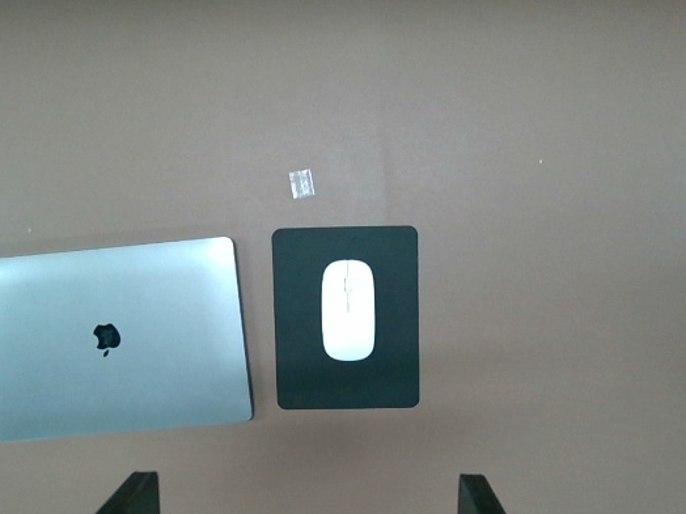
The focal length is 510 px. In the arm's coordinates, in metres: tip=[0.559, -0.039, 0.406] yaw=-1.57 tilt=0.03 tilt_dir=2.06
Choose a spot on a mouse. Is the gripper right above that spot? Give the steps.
Mouse: pixel (347, 289)
Going straight down, the gripper lands at: (343, 312)
Gap right in the picture ≈ 0.004 m
Gap up in the picture ≈ 0.025 m
Picture right, in the arm's axes = (cos(yaw), sin(yaw)) = (cos(-1.57), sin(-1.57)) = (0.001, -1.000)
Picture up, in the arm's axes = (-sin(yaw), cos(yaw)) = (1.000, 0.001)
Move = gap right × picture right + gap up × picture up = 0.004 × (0.001, -1.000) + 0.025 × (1.000, 0.001) = (0.025, -0.004) m
Goal = tip + move = (0.559, -0.039) + (0.025, -0.004) = (0.584, -0.043) m
Distance to move = √(0.025² + (-0.004)²) = 0.025 m
Lined up (within 0.02 m)? 0.025 ≥ 0.02, so no
